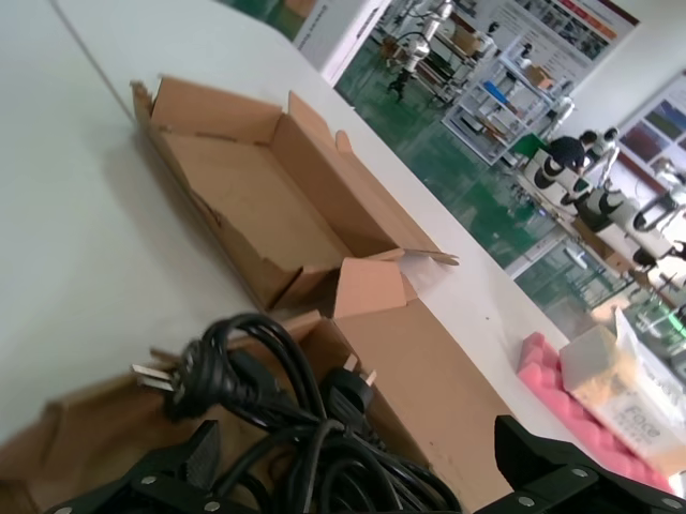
<question>Give me the depth of the surface at <49, 397>.</question>
<answer>20.9 centimeters</answer>
<question>What's the as-the-crow-flies distance from the surface at <656, 244> to the surface at <262, 89>?</question>
<answer>166.1 centimeters</answer>
<question>Of the surface at <602, 74> and the surface at <656, 244>, which lies nearer to the camera?</question>
<answer>the surface at <656, 244></answer>
